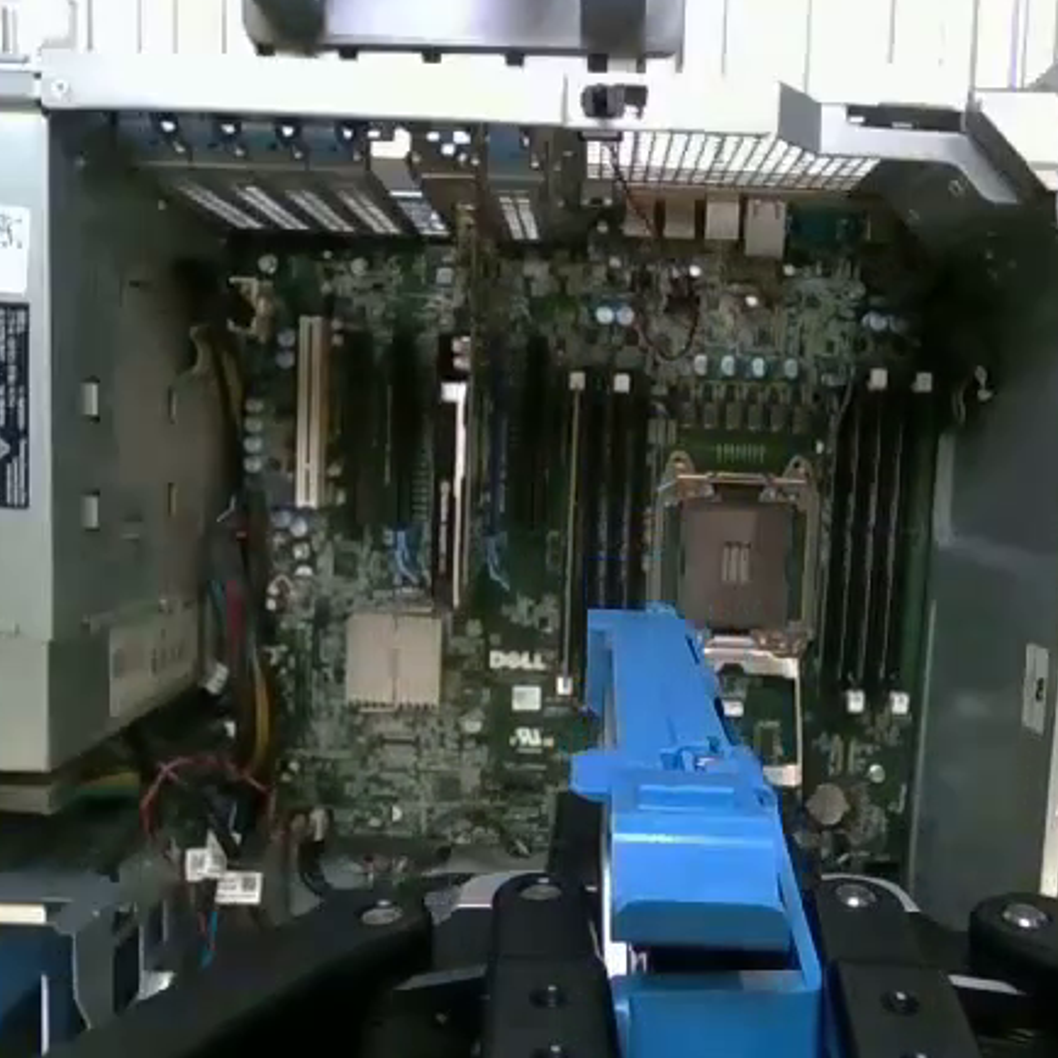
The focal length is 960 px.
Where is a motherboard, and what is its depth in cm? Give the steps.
Position in the image: (498, 442)
Edges: (265, 574), (925, 537)
Size in pixels = sqrt((925 - 265)^2 + (574 - 537)^2) = 661 px
Actual size: about 31.2 cm
Distance = focal length * actual size / size in pixels = 960 * 31.2 / 661 = 45.3 cm
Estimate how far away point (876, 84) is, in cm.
44.9
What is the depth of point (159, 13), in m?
0.444
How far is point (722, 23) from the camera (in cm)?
44.6
